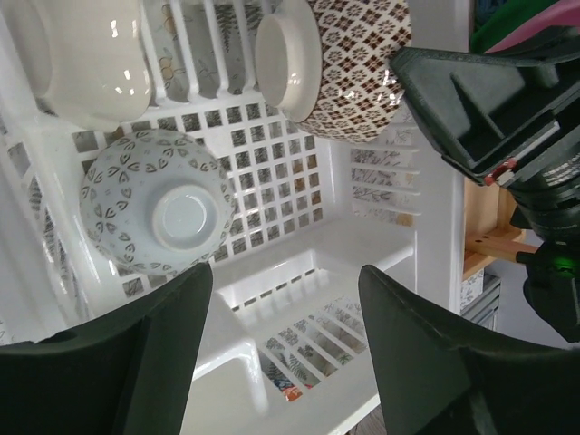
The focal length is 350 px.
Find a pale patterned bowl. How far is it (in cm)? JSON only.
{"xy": [158, 203], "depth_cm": 23.1}
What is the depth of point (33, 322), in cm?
25.7
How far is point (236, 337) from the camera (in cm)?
25.5
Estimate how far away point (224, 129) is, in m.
0.304
